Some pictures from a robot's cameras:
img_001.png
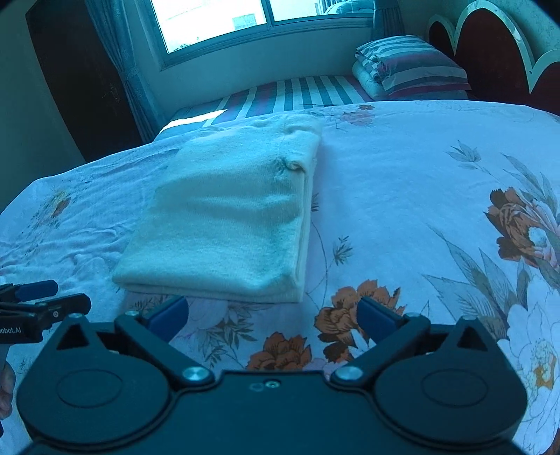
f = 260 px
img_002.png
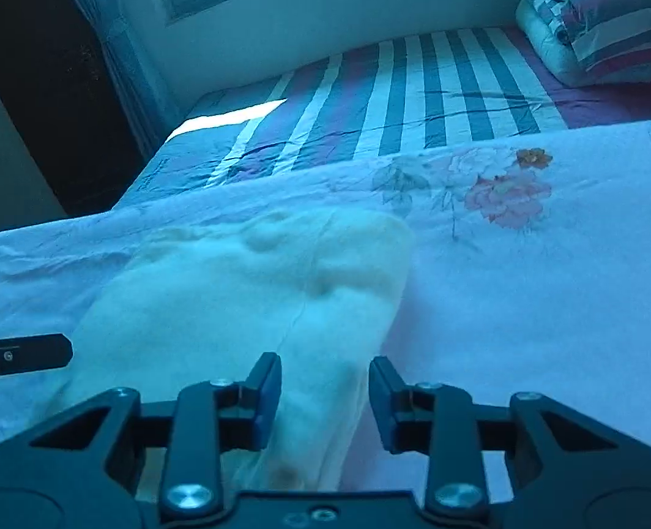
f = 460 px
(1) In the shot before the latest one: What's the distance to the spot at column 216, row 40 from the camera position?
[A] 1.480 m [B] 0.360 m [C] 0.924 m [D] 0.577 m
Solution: [A]
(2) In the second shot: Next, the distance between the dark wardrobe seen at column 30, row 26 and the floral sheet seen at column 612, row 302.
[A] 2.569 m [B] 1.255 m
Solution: [A]
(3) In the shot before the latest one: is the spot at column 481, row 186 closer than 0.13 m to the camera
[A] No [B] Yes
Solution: [A]
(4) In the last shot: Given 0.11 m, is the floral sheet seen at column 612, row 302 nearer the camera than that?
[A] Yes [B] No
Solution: [B]
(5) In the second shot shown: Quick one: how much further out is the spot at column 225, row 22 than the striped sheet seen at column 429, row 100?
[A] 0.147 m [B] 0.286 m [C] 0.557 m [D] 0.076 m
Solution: [C]
